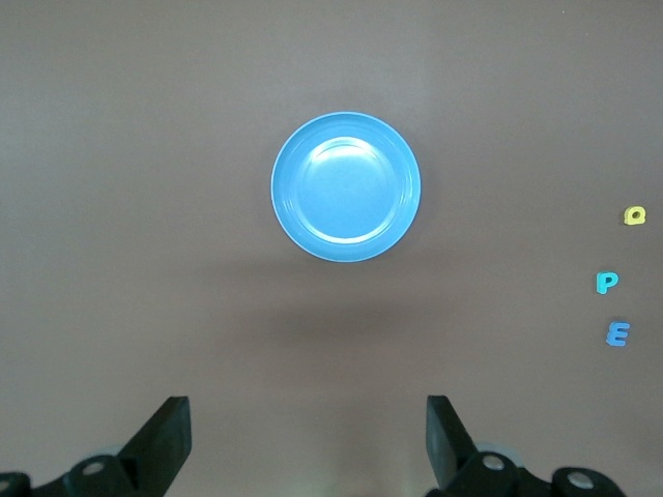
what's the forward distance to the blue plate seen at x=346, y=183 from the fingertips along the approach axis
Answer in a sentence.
The fingertips would draw even with the blue plate seen at x=346, y=183 after a forward move of 15.4 inches.
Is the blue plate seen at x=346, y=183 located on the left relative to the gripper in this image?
no
